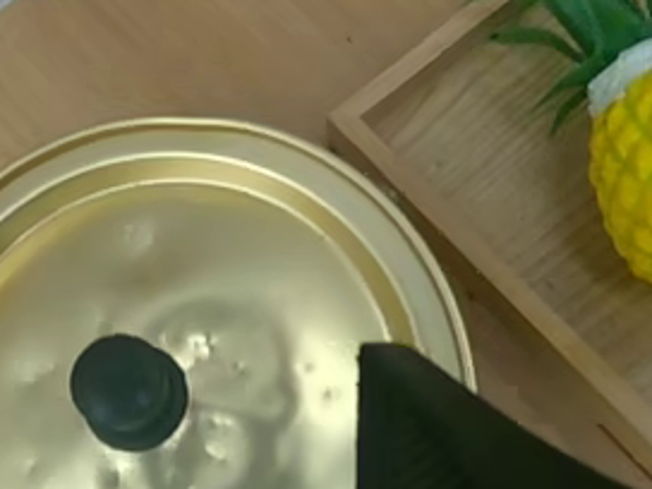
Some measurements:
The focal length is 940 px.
Query: From this vantage point, how far off is pixel column 39, row 171?
Result: About 27.5 cm.
Query: From this vantage point, how far off is the pot at column 128, row 140?
Result: About 27.6 cm.
Query: From this vantage point, how far off is pixel column 291, row 487?
Result: About 24.0 cm.
Query: From this vantage point, how far off is pixel column 506, row 334?
Result: About 32.4 cm.
Query: From this vantage point, how far off is pixel column 121, row 322?
Result: About 25.8 cm.
